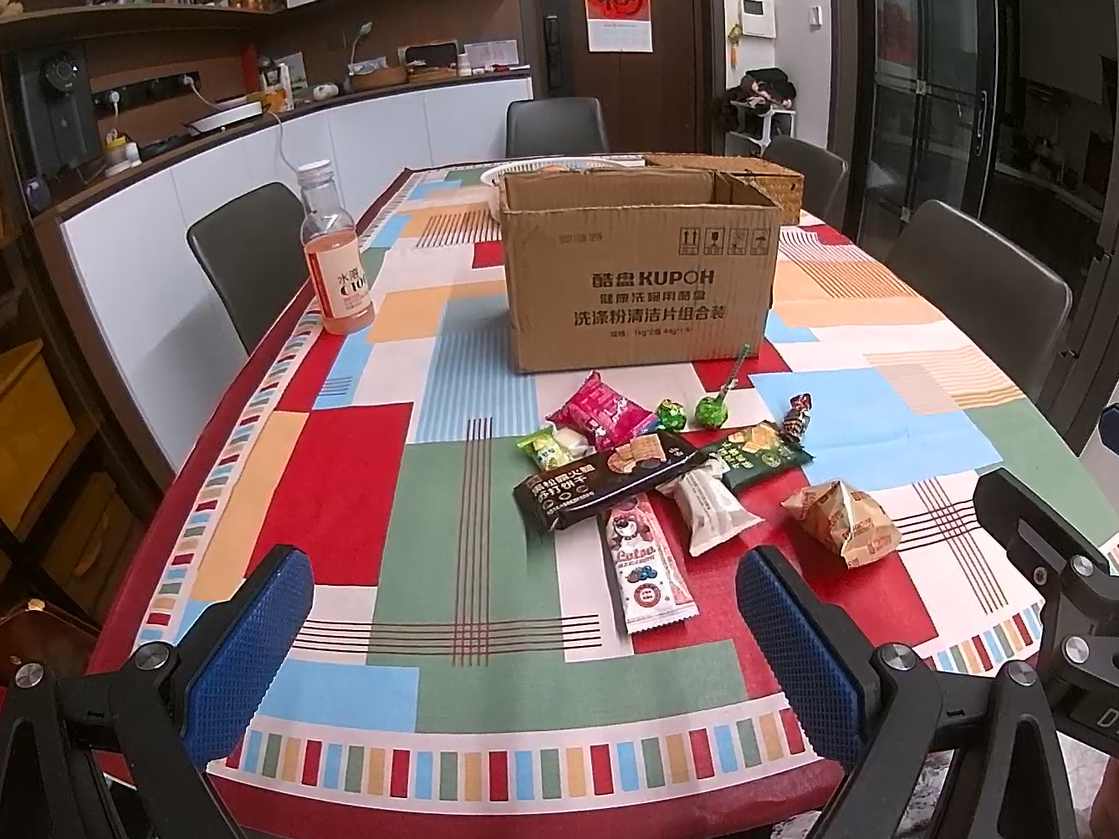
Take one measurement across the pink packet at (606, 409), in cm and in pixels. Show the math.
Actual size ~ 4.2 cm
Opposite edges: (586, 438), (619, 393)
Apparent size = sqrt((619 - 586)**2 + (438 - 393)**2) = 56 px
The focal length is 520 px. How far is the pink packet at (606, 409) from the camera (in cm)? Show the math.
Distance = focal length * actual size / apparent size = 520 * 4.2 / 56 = 39.0 cm
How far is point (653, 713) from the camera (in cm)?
21.7
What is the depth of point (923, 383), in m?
0.402
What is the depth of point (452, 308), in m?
0.576
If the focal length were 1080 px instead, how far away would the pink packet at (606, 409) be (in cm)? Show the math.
Distance = focal length * actual size / apparent size = 1080 * 4.2 / 56 = 81.0 cm
